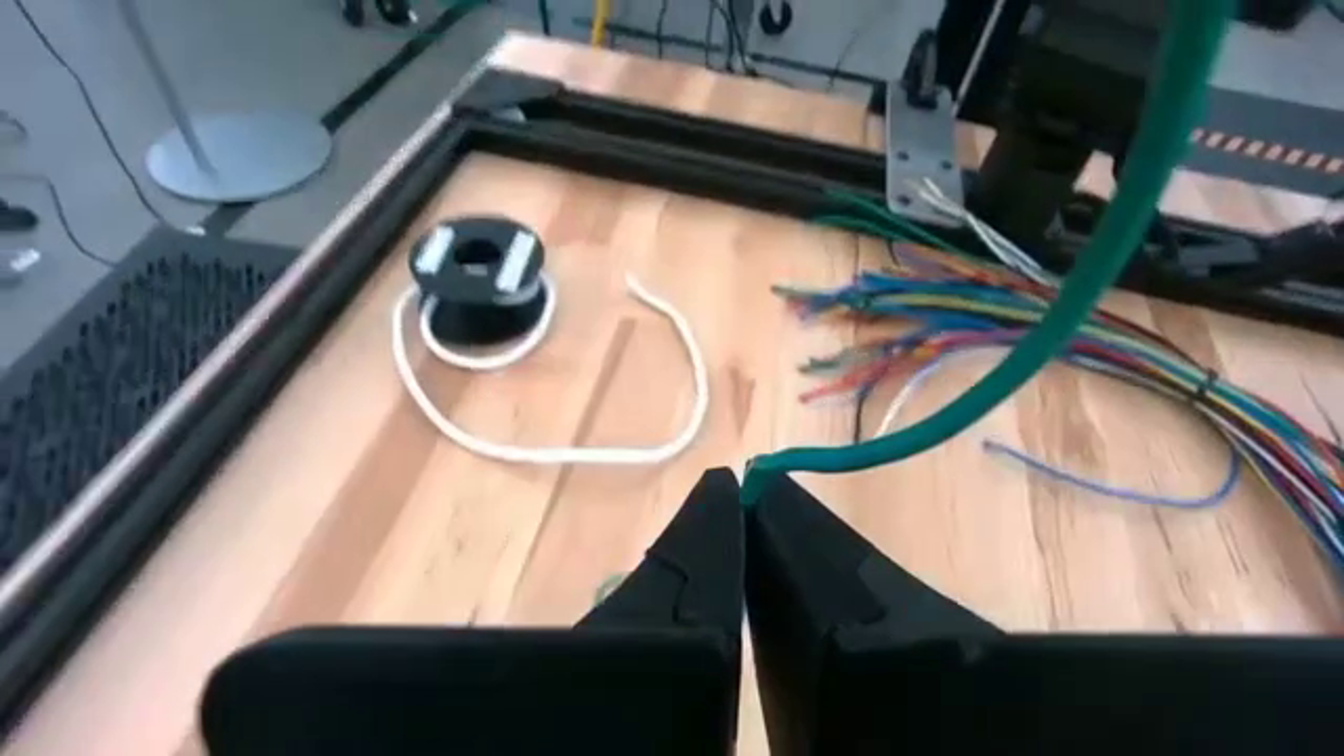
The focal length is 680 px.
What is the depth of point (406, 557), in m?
0.28
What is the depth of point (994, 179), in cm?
41.9
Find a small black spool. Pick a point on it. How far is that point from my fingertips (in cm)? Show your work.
Where the fingertips would meet: at (740, 503), depth ≈ 11.0 cm
Small black spool: at (477, 259), depth ≈ 35.7 cm
Forward = object depth − fingertip depth = 35.7 − 11.0 = 24.7 cm
Right of the fingertips ≈ -11.5 cm
Down from the fingertips ≈ -8.5 cm
Straight-line distance = √(forward² + right² + down²) = √(24.7² + (-11.5)² + (-8.5)²) = 28.5 cm
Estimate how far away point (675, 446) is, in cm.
31.9
